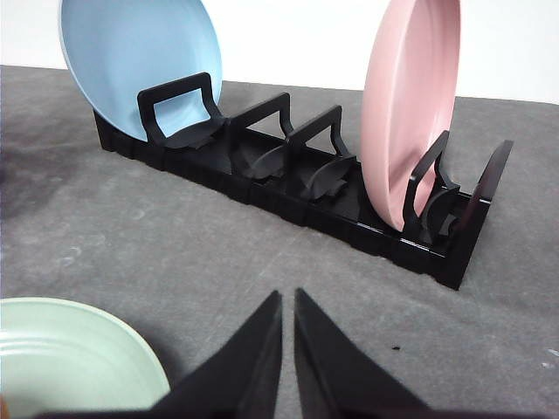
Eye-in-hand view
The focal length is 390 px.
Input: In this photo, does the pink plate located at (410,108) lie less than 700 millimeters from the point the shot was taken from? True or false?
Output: true
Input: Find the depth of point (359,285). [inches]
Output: 11.6 inches
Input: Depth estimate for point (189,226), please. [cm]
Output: 34.4 centimeters
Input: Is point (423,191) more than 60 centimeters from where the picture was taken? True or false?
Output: false
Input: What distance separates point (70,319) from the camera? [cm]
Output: 23.0 centimeters
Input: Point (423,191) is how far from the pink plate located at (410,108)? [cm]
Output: 7.4 centimeters
